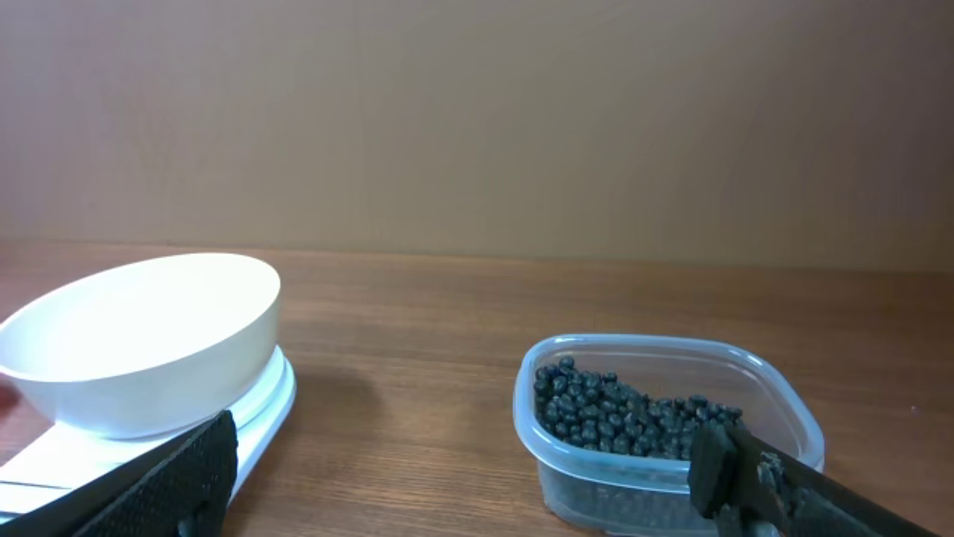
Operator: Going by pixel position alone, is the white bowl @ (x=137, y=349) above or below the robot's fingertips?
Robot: Above
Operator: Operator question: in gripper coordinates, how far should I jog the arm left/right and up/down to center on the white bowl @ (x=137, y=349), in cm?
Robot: 25.9 centimeters left, 14.0 centimeters down
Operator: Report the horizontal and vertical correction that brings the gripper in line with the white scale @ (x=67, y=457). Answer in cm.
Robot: 26.0 centimeters left, 16.7 centimeters down
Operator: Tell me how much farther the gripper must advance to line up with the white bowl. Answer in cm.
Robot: 23.6 centimeters
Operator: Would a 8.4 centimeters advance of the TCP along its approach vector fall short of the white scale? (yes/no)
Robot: Yes
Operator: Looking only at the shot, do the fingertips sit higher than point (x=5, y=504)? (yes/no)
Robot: Yes
